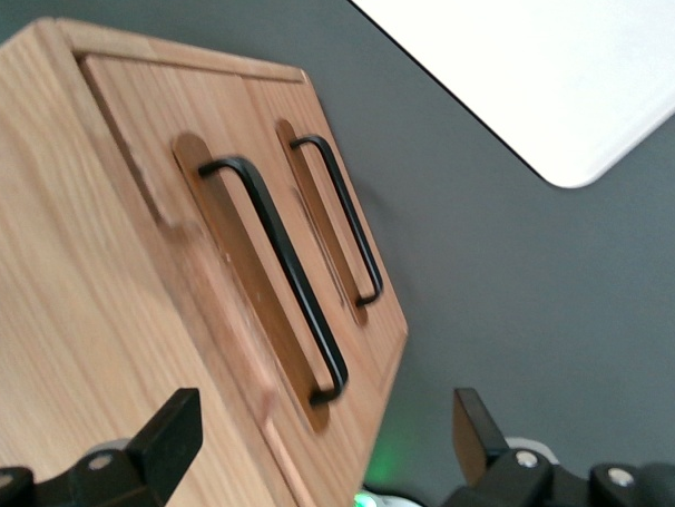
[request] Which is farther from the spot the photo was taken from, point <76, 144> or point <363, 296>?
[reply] Point <363, 296>.
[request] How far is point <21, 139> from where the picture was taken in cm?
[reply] 20.9 centimetres.
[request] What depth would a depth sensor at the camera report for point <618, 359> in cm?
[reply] 48.7 centimetres.
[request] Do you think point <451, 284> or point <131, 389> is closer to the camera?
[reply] Point <131, 389>.
